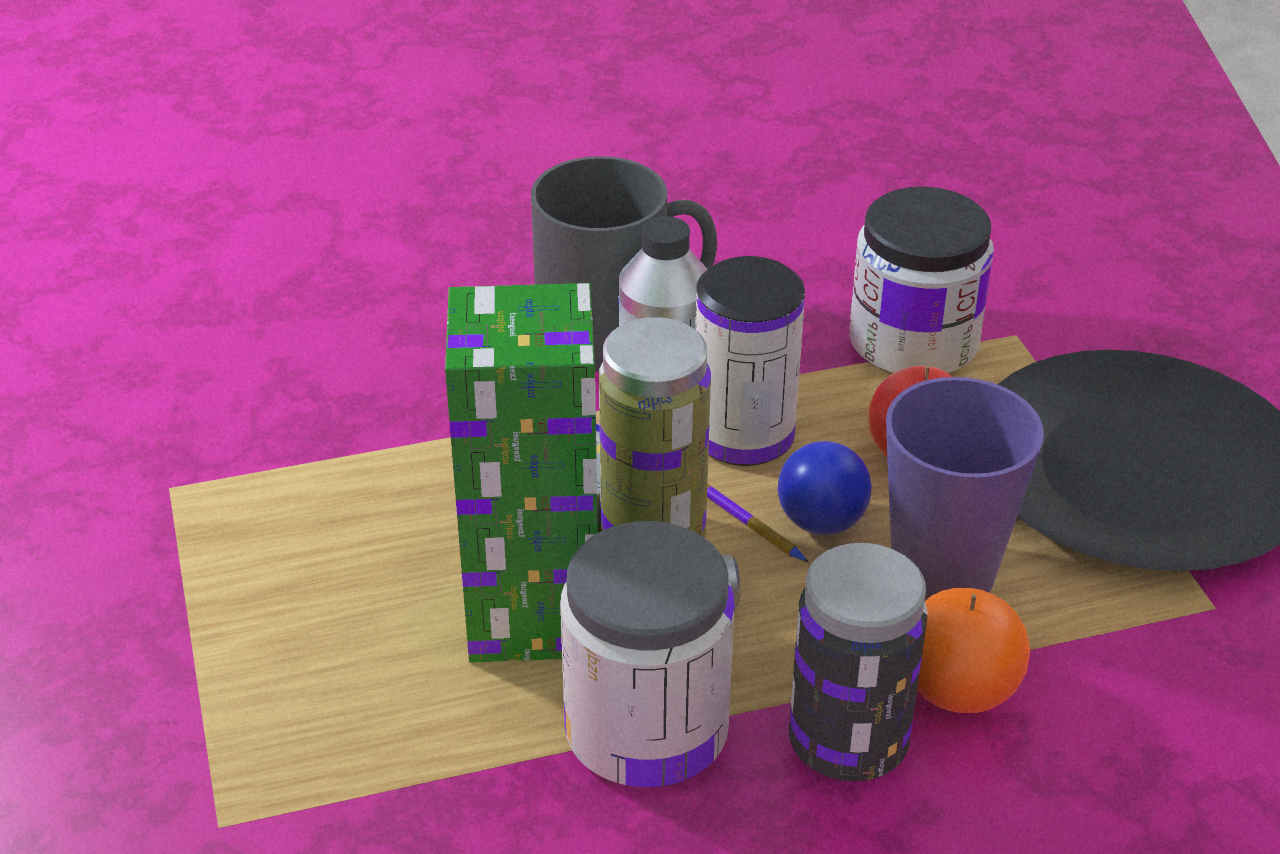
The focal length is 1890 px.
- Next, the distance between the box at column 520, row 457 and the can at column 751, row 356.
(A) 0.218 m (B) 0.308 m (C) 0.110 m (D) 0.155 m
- A
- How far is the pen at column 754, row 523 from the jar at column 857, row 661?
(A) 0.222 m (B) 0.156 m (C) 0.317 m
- A
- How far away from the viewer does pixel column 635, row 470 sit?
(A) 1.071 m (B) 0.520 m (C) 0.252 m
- A
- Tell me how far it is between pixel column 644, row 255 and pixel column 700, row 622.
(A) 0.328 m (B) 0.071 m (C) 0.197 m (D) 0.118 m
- A
